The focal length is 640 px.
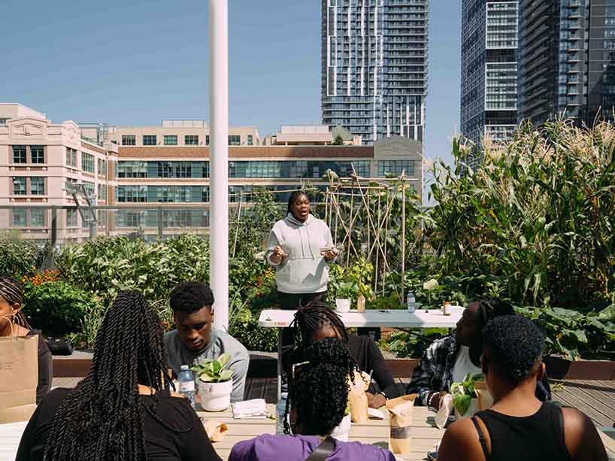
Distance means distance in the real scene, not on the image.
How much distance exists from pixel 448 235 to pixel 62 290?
13.7 feet

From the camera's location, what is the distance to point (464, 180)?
7273 mm

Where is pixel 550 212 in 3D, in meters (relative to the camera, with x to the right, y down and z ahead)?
(2.37, -0.18, 6.24)

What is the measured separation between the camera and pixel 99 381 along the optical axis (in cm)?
181

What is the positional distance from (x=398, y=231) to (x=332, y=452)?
24.3ft

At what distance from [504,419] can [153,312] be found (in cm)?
111

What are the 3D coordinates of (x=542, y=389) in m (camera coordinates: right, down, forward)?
(1.09, 0.74, 2.97)

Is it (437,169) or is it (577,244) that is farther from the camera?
(437,169)

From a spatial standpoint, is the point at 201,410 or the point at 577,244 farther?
the point at 577,244

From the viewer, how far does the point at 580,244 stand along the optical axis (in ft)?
20.3

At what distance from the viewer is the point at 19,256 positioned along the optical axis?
9641 mm

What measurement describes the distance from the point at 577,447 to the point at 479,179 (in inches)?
228

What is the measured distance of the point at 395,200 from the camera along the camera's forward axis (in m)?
8.84

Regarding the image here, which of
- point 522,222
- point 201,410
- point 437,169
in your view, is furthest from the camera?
point 437,169

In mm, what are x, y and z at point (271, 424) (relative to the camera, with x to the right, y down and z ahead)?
(-161, 856, 2824)

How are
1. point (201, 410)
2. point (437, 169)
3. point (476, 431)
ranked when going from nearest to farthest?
1. point (476, 431)
2. point (201, 410)
3. point (437, 169)

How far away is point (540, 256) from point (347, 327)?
2092 mm

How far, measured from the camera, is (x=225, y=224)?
15.8 feet

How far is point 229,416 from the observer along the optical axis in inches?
115

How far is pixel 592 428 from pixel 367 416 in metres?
1.17

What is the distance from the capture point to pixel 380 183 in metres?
9.66

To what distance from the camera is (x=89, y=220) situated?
1066 cm

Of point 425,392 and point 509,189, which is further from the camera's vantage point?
point 509,189
